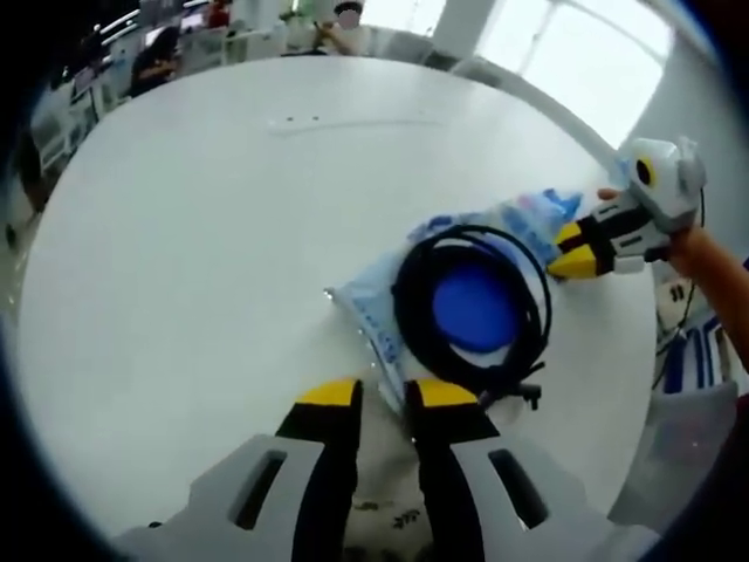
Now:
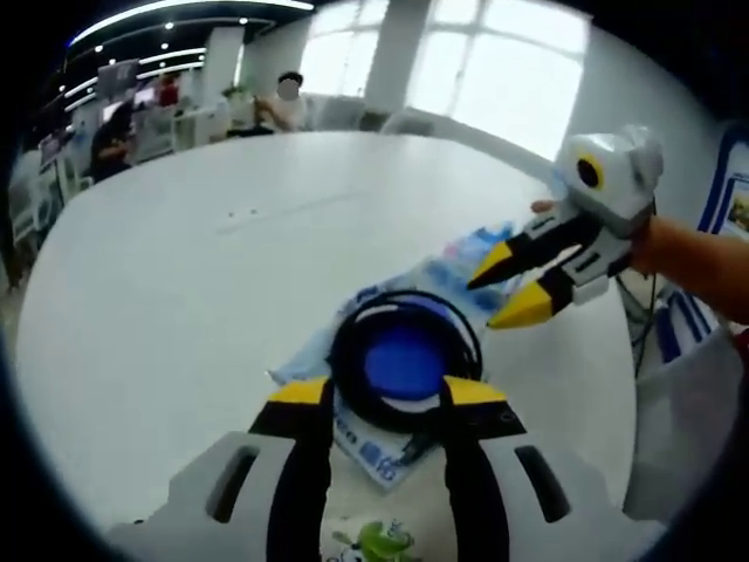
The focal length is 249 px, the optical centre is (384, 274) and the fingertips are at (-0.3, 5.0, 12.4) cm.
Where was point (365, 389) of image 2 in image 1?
[432, 331]
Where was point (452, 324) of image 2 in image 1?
[522, 276]
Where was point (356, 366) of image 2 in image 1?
[425, 303]
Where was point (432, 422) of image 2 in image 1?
[495, 381]
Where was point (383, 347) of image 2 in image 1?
[455, 285]
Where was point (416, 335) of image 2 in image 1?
[492, 279]
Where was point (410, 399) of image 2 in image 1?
[475, 350]
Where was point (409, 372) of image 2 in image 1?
[479, 319]
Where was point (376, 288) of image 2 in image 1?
[450, 219]
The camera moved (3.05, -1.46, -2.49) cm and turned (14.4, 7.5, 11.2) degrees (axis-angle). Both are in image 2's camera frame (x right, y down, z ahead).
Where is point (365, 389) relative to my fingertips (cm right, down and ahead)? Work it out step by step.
In image 1: (432, 331)
Lens distortion: small
Without the rotation = (432, 331) rotated by (-14.4, -7.5, -11.2) degrees = (419, 392)
Disparity in x = 419 − 365 = 54 px
Pixels from centre = 419 − 384 = 35 px
Depth = (focal length × move right − pixels from centre × move ahead) ÷ disparity = (249 × 3.05 − 35 × (-2.49)) ÷ 54 = (759.45 − (-87.15)) ÷ 54 = 846.6 ÷ 54 = 15.7 cm
Right of the camera ≈ -1.3 cm
Down from the camera ≈ 7.8 cm
Offset = (right, down, depth) − fingertips = (-1.3, 7.8, 15.7) − (-0.3, 5.0, 12.4) = (-1.0, 2.8, 3.3) cm
Between the fingers? no
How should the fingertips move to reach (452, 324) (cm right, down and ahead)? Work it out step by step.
In image 1: (522, 276)
Lens distortion: too large to triangulate
Depth by eye ≈ 19.3 cm
Right of the camera ≈ 5.5 cm
Down from the camera ≈ 4.0 cm
Offset = (right, down, depth) − fingertips = (5.5, 4.0, 19.3) − (-0.3, 5.0, 12.4) = (5.8, -1.0, 6.9) cm
Between the fingers? no
